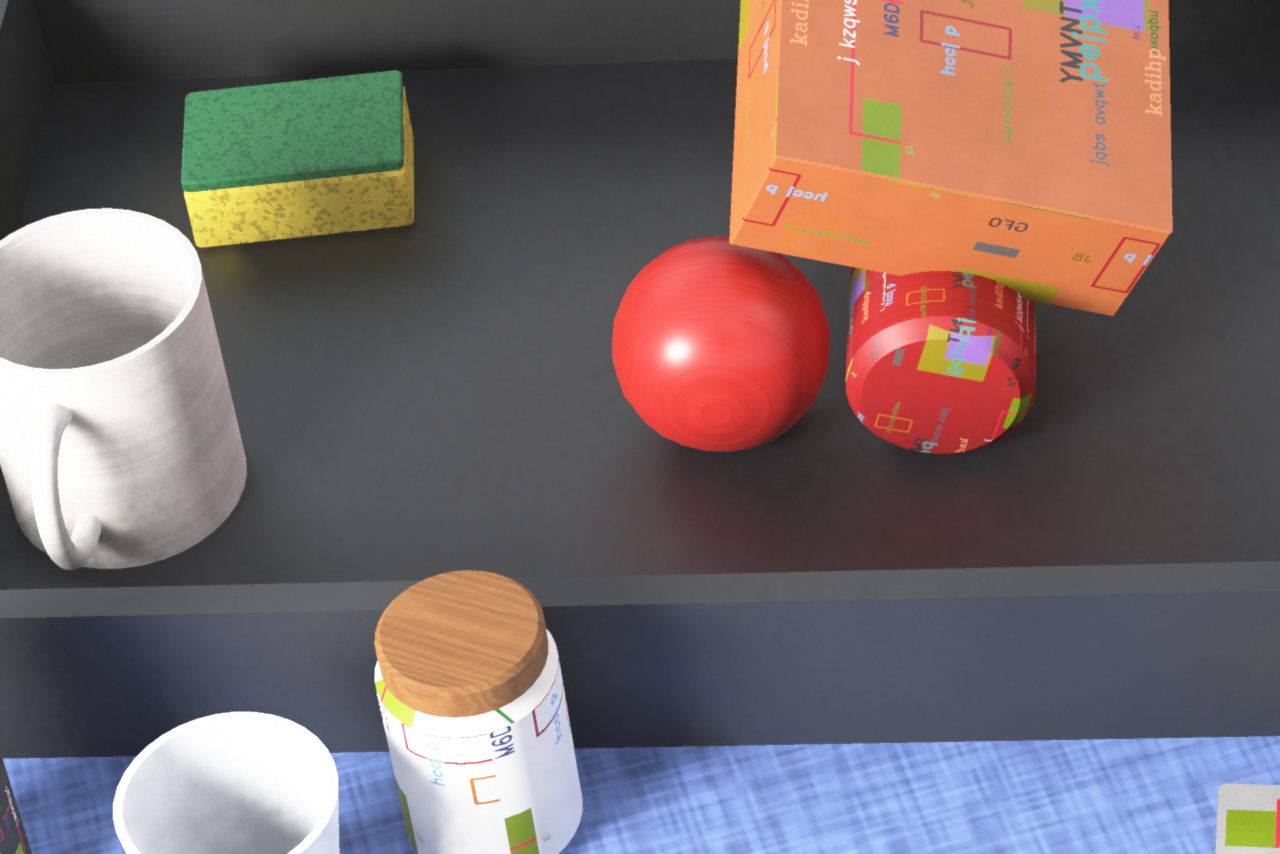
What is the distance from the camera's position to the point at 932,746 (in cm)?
150.4

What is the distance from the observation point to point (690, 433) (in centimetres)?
158.4

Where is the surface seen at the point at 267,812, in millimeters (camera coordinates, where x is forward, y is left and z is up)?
(1459, 129, -134)

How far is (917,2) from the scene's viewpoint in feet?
5.139

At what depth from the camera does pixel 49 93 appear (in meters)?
1.814

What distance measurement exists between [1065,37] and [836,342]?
160 millimetres

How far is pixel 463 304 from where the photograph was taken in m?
1.694

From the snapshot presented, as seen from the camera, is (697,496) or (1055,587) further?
(697,496)

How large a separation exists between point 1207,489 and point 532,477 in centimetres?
25.8

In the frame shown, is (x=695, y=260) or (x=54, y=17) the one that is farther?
(x=54, y=17)

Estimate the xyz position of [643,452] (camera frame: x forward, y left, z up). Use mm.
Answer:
(1622, -1, -10)

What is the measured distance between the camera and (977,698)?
4.879 ft

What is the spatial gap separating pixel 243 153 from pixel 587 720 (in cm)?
33.4

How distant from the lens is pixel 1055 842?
146.6 cm

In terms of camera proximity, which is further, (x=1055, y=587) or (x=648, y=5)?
(x=648, y=5)

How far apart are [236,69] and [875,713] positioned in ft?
1.576

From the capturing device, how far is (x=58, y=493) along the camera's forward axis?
1.537 meters

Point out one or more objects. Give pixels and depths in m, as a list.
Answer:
- sponge (298, 159): 1.712 m
- jar (476, 718): 1.420 m
